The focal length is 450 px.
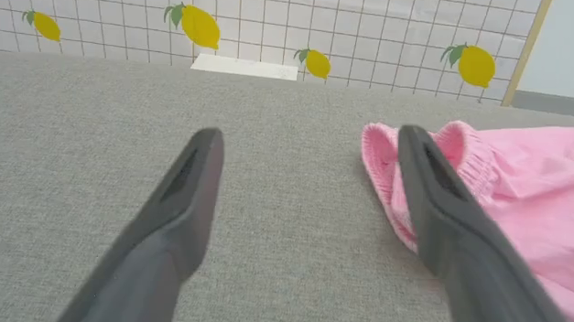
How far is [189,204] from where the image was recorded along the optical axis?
85 millimetres

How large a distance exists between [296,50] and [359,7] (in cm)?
15.8

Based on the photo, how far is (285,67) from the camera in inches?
37.07

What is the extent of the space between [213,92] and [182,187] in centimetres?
32.4

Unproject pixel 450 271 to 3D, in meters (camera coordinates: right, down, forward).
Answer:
(0.028, 0.019, 0.079)

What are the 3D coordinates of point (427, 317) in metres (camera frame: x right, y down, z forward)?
(0.071, 0.079, 0.234)

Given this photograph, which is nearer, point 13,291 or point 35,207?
point 13,291

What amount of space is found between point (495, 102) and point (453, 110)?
0.608m

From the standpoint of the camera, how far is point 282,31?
0.904 meters

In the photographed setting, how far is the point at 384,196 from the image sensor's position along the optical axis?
0.291 meters

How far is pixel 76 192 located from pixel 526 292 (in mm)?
270

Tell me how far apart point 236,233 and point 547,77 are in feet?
3.690

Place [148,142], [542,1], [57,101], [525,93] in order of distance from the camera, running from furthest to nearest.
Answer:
[525,93] → [542,1] → [57,101] → [148,142]

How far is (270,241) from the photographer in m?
0.263

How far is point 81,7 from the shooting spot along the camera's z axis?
2.979 feet

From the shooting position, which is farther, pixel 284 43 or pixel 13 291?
pixel 284 43

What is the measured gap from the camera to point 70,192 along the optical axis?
280mm

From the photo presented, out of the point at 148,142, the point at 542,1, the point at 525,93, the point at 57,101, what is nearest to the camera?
the point at 148,142

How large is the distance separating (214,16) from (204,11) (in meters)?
0.022

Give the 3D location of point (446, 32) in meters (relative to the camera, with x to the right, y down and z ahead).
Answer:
(0.320, -0.260, 0.876)

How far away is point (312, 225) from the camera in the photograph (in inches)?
10.85

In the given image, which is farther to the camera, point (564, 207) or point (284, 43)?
point (284, 43)

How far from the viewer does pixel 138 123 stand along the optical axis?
0.345 m
